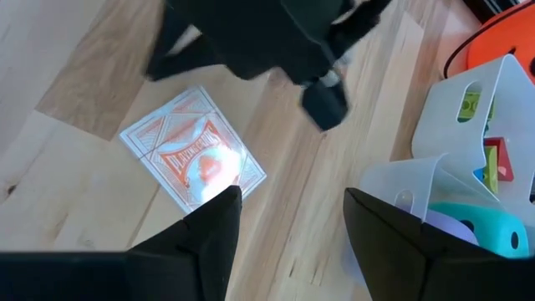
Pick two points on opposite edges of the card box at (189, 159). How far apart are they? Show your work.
Actual size ≈ 7.2 cm
Opposite edges: (158, 182), (232, 129)
Size in the image = √((232 - 158)² + (182 - 129)²) = 91 px
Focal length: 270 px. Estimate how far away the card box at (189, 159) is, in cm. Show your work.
Distance = focal length · actual size / size in the image = 270 · 7.2 / 91 = 21.4 cm
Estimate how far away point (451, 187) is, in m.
0.319
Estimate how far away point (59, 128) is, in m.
0.177
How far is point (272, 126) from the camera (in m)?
0.251
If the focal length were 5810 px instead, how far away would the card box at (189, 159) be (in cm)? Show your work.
Distance = focal length · actual size / size in the image = 5810 · 7.2 / 91 = 459.7 cm
